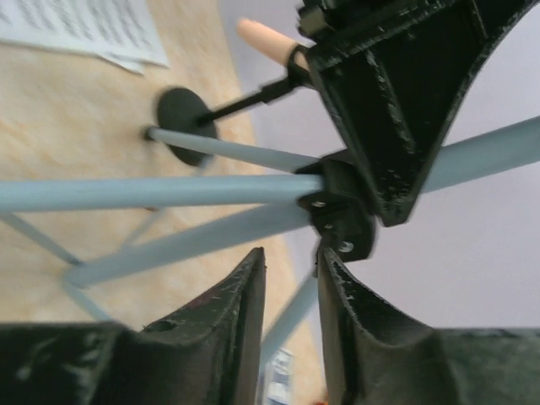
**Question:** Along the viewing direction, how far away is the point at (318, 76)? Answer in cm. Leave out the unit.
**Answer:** 14.1

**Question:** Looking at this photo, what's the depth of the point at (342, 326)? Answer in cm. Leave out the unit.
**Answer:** 7.7

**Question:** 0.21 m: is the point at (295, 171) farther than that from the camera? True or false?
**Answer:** false

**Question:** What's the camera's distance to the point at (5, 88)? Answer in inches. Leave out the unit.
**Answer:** 12.7

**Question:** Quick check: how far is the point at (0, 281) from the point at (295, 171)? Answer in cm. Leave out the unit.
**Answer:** 24.7

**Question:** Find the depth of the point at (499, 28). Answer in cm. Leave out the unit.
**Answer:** 11.8

